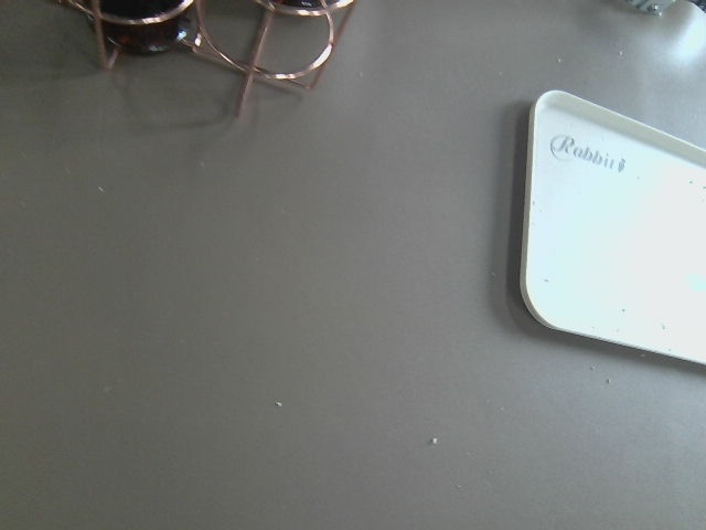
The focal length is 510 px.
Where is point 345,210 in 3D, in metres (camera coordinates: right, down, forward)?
(-0.006, -0.042, 0.372)

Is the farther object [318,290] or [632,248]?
[632,248]

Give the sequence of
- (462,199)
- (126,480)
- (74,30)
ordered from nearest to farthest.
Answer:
(126,480) < (74,30) < (462,199)

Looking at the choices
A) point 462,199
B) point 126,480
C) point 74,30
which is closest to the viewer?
point 126,480

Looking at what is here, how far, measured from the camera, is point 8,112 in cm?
30.9

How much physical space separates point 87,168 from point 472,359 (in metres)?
0.290

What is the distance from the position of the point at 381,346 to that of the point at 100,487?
0.614ft

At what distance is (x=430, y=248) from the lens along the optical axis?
0.390m

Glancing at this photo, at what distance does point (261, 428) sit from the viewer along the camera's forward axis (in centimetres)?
31.6

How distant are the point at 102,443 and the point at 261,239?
0.153 metres

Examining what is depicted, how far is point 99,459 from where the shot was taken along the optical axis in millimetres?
283

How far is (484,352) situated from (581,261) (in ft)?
0.425

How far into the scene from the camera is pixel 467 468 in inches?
14.07

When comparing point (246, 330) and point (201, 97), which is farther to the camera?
point (201, 97)

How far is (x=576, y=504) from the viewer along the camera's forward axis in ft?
1.252

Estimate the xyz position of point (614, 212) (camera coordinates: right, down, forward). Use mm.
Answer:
(237, -50, 465)

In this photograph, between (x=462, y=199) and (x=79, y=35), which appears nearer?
(x=79, y=35)

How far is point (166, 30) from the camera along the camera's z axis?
0.322m

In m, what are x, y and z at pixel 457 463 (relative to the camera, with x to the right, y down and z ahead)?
(0.072, 0.135, 0.356)

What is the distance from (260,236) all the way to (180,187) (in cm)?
6.1

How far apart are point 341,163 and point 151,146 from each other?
0.430ft

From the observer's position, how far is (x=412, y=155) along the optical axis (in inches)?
15.92

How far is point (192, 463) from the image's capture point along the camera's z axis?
0.979 feet
